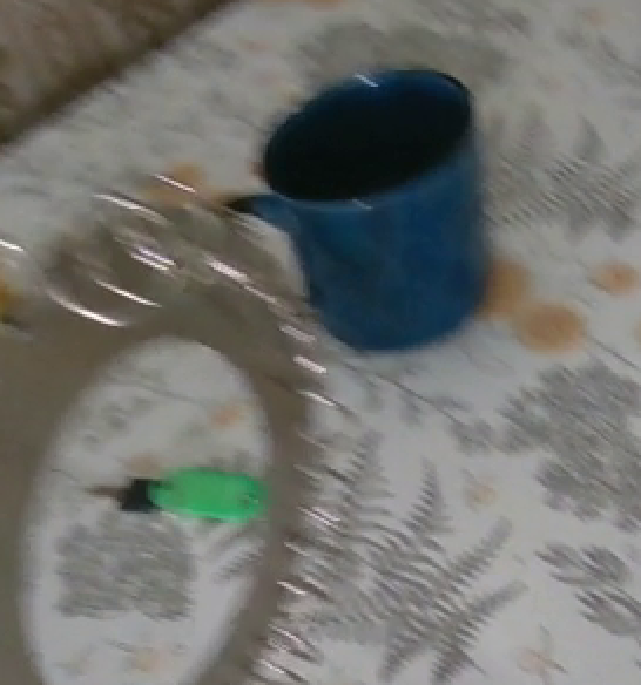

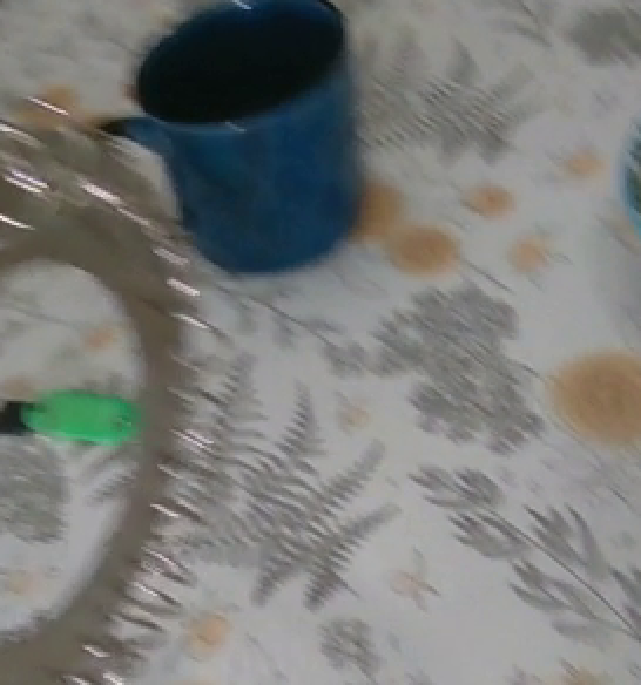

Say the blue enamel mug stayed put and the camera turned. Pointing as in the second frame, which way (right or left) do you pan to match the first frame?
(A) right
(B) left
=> B
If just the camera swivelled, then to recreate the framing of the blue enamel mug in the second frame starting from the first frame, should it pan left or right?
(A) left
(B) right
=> B
